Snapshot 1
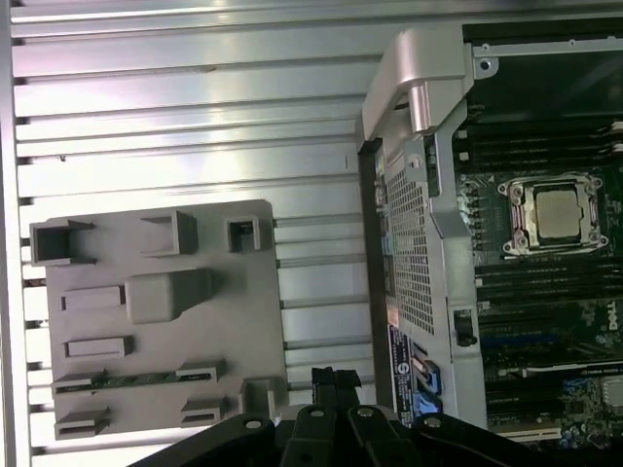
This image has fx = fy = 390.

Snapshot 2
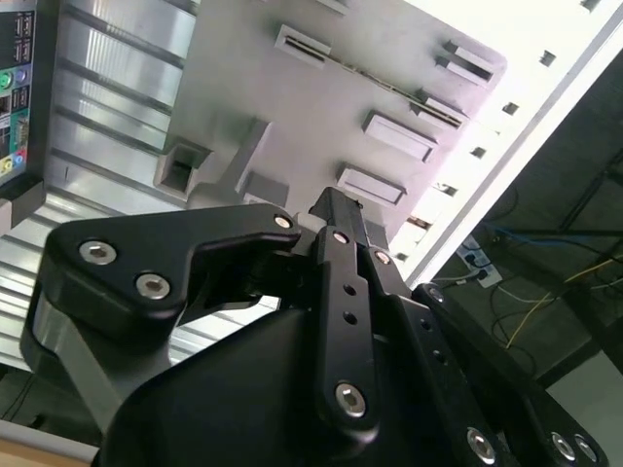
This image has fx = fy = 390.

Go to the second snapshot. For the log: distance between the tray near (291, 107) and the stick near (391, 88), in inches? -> 3.0 inches.
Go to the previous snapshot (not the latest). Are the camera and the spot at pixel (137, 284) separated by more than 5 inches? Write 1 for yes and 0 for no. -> 1
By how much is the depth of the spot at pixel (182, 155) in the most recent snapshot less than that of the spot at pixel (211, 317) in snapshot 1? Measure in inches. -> 2.0 inches.
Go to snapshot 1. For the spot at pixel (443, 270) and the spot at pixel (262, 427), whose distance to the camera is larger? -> The spot at pixel (443, 270).
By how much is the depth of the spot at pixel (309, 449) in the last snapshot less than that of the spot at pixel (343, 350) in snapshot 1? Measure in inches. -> 12.2 inches.
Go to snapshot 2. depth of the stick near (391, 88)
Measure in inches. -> 11.3 inches.
